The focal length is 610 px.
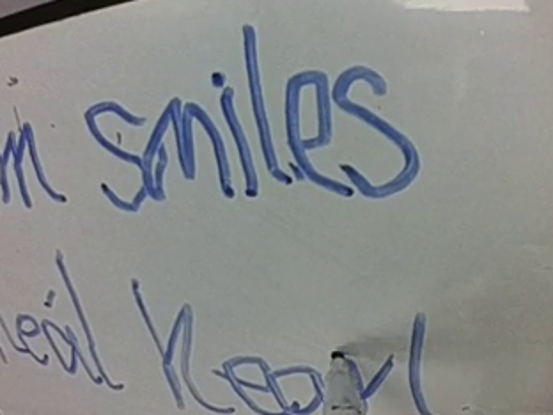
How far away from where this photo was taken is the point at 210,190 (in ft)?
0.506

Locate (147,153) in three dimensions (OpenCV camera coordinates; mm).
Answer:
(-34, -14, 159)

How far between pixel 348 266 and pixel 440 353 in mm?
32

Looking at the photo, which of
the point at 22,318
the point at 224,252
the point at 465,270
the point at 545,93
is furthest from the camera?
the point at 22,318

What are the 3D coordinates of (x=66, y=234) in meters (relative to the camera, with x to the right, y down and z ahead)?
(-0.067, 0.009, 0.188)

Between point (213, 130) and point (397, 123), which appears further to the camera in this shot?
point (213, 130)

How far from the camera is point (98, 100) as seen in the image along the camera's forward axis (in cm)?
16.0

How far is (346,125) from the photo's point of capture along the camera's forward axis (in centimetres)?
13.0

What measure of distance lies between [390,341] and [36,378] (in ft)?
0.525

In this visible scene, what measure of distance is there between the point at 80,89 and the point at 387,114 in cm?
8.6

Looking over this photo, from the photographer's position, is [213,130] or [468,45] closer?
[468,45]

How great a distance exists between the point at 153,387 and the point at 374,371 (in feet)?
0.276

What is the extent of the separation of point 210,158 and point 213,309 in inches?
1.80

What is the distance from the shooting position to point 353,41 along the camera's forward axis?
0.122 metres

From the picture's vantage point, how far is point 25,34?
163 mm

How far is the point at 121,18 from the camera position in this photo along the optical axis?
0.146 meters

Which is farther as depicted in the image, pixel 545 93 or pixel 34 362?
pixel 34 362

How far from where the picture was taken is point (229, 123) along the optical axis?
0.143 m

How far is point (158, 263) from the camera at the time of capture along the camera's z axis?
17.3 centimetres

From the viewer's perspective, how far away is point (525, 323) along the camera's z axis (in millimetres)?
129

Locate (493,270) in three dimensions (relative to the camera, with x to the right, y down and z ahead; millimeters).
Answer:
(48, 14, 128)

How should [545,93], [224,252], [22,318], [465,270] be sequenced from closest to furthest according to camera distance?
[545,93]
[465,270]
[224,252]
[22,318]
